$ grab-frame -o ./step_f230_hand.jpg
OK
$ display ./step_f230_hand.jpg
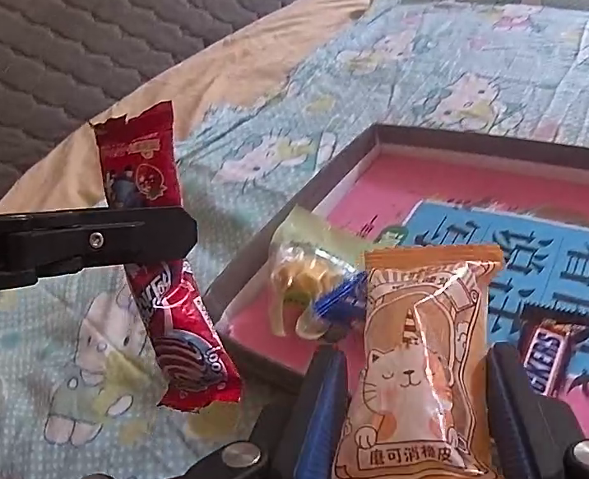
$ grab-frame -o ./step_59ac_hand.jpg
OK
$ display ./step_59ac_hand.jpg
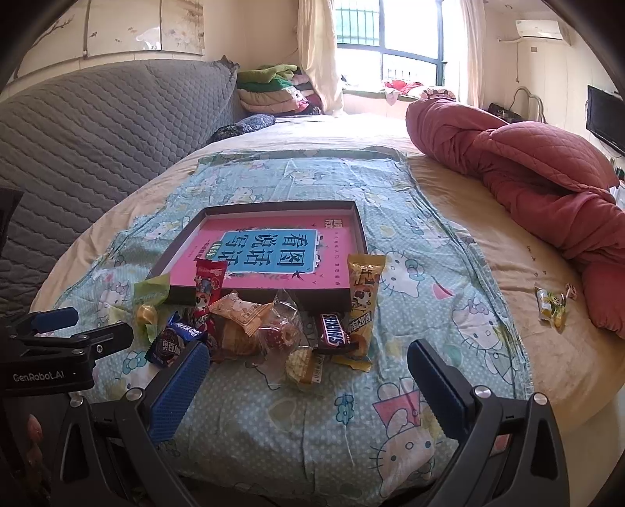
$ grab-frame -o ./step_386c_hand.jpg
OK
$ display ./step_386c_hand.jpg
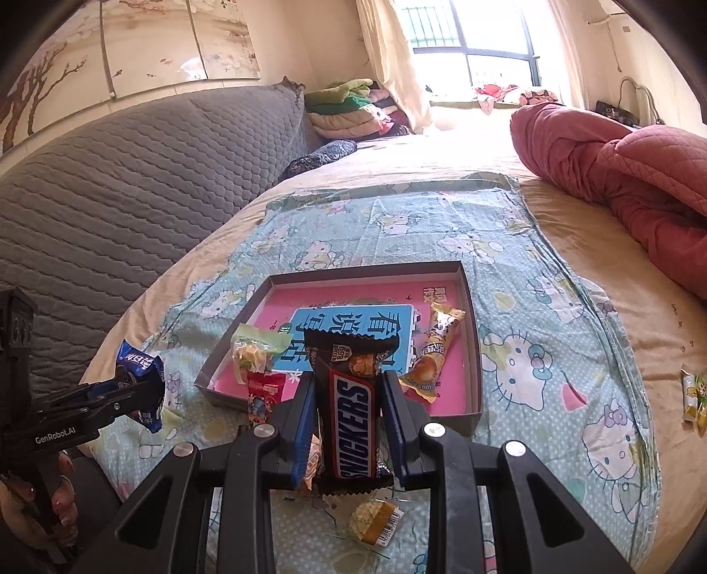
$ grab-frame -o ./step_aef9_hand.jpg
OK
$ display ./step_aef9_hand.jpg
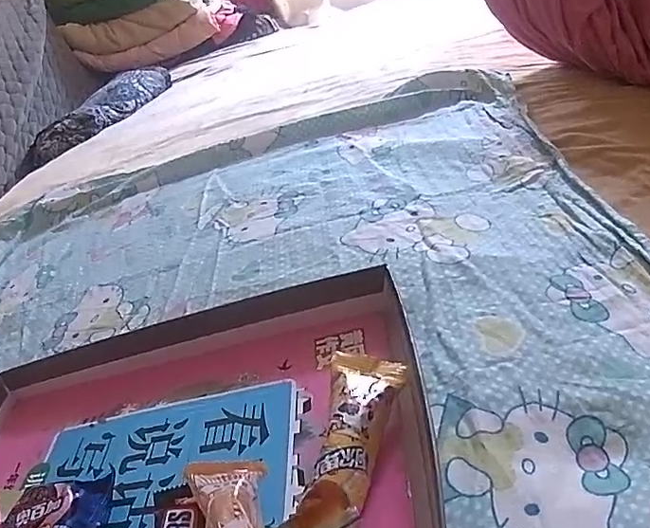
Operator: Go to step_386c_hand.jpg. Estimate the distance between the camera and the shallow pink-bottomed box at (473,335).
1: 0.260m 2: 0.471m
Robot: 1
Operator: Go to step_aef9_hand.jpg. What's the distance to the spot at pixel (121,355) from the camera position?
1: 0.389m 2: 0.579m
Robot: 1
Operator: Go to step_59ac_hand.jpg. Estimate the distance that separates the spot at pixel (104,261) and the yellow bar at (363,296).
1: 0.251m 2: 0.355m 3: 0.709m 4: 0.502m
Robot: 4
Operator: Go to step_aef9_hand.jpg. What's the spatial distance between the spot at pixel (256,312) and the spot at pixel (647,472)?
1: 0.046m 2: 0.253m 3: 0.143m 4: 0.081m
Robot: 2
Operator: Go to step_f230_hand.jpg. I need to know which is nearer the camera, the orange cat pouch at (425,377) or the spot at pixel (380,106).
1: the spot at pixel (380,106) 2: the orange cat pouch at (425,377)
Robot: 2
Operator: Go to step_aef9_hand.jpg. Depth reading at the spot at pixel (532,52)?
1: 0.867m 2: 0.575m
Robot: 1
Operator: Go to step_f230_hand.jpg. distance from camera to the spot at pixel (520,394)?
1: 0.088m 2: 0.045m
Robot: 1
